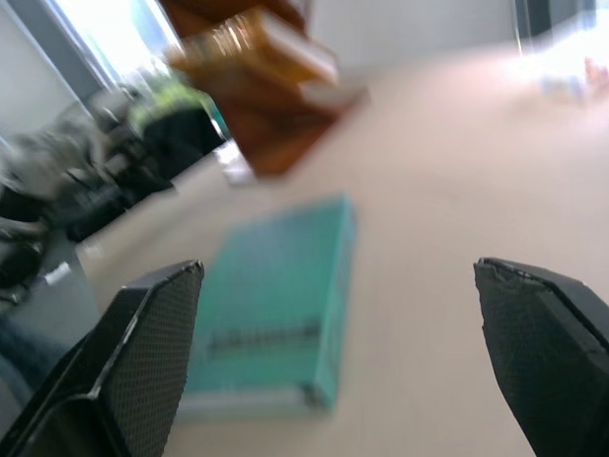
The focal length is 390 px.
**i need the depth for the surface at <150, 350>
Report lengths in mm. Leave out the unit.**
69

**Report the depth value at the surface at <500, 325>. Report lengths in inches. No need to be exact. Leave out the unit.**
3

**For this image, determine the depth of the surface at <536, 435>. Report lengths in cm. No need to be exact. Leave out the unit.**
7

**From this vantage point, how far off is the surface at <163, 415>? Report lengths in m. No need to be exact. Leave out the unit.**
0.07

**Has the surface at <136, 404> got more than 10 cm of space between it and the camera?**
nope

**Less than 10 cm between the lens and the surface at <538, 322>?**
yep

